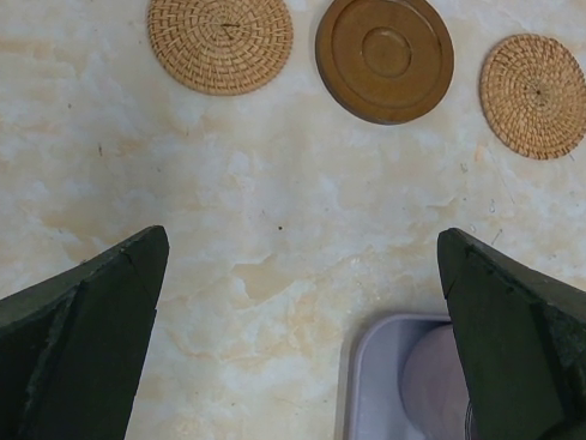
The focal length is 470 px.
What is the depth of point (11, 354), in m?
0.07
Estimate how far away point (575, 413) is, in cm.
7.4
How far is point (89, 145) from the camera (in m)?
0.30
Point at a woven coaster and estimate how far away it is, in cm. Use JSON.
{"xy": [219, 29], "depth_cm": 32.3}
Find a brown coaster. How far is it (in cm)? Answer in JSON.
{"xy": [382, 42], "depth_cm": 35.2}
